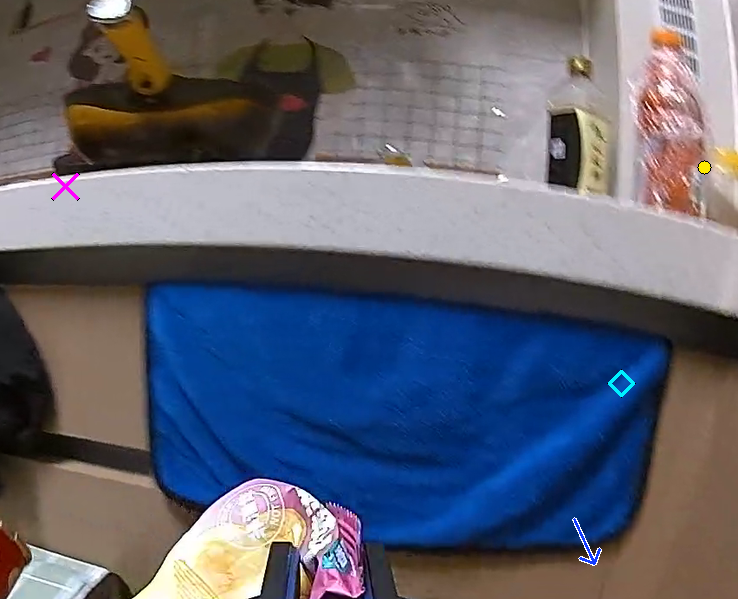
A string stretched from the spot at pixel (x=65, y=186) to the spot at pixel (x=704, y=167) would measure 623 millimetres.
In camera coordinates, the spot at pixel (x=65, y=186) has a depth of 342 millimetres.
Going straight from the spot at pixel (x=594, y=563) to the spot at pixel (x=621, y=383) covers 140 millimetres.
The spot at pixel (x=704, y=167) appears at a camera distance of 511 millimetres.
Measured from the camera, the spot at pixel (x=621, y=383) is 318 millimetres away.
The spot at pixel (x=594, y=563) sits 334 millimetres from the camera.
